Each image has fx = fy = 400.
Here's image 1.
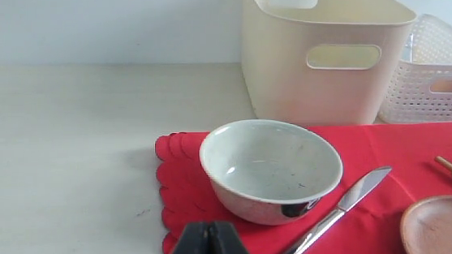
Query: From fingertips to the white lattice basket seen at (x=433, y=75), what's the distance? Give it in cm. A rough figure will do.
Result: 45
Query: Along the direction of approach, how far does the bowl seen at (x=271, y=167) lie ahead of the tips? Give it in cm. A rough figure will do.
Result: 27
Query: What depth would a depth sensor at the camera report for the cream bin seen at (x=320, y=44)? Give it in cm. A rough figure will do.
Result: 41
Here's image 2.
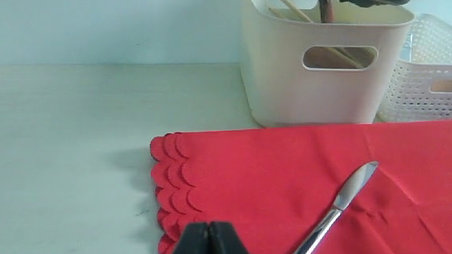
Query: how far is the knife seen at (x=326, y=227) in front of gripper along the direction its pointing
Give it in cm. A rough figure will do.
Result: 20
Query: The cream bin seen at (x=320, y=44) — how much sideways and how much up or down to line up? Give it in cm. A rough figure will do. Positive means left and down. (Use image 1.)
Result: (-11, -2)
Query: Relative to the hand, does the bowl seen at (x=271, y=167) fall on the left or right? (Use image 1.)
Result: right
